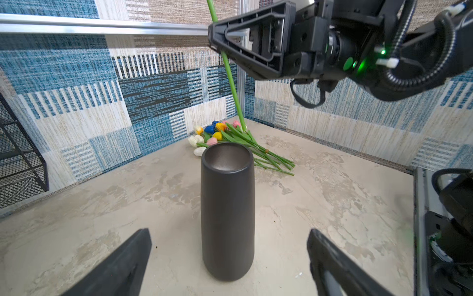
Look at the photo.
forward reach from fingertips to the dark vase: 0.092 m.
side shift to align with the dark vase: Right 0.002 m.
